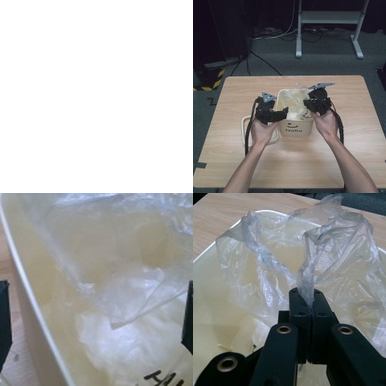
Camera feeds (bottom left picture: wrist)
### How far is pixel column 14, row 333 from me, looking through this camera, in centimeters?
It's roughly 25.8 cm from the lens.

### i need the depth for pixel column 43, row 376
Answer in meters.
Looks like 0.212 m.

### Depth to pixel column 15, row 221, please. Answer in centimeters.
Approximately 16.7 cm.

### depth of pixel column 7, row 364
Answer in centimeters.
It's roughly 24.0 cm from the lens.

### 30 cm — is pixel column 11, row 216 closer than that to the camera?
yes

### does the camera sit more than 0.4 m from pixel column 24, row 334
no

